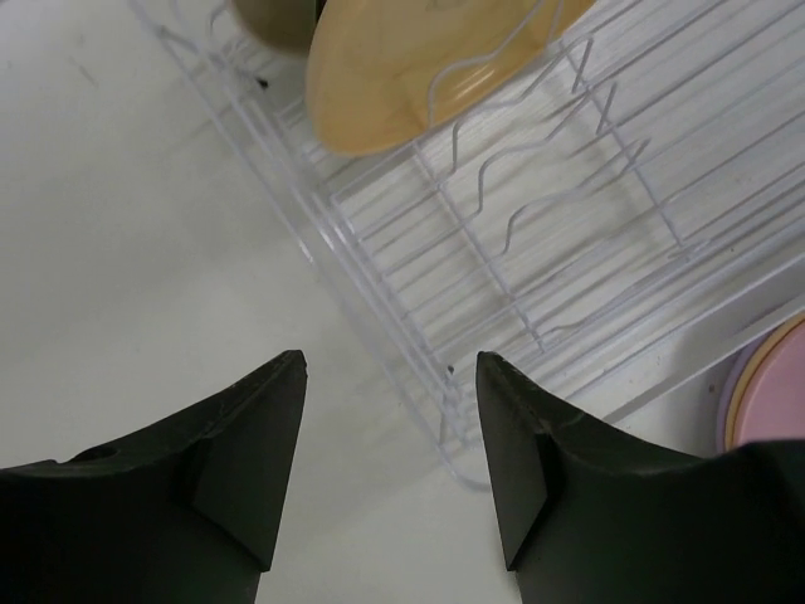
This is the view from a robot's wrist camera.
Question: Going sideways, which direction moves the gripper away from the pink plate near [772, 403]: right or left?
Answer: left

Question: Quick one: left or right to back the gripper off from the orange-tan plate near [764, 352]?
Answer: left

